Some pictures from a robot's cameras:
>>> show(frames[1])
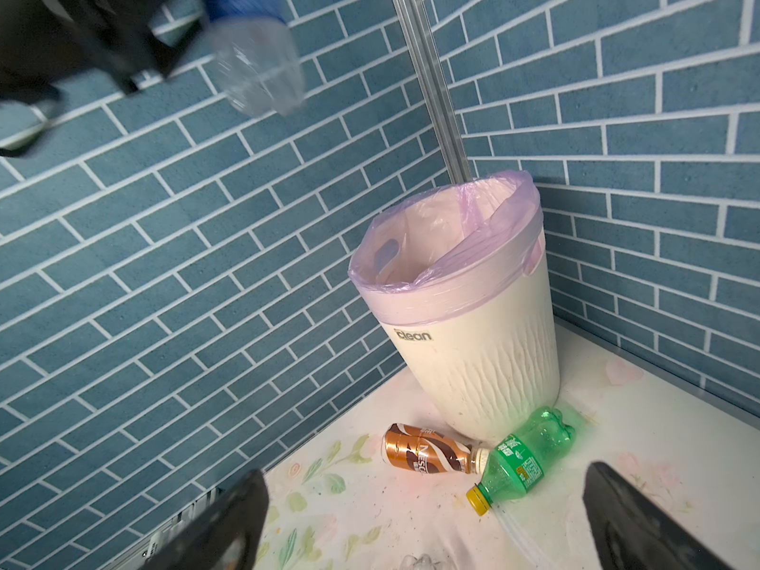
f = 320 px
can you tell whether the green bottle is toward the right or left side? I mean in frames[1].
right
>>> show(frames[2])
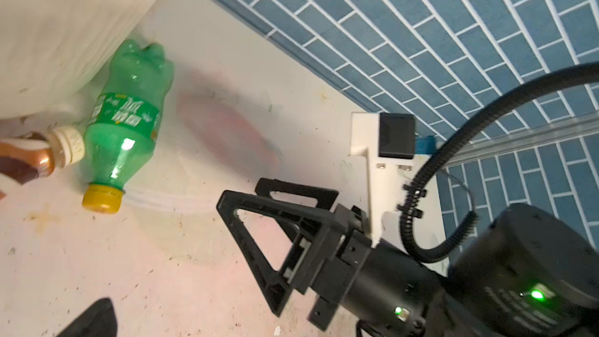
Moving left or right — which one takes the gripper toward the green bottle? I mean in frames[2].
left
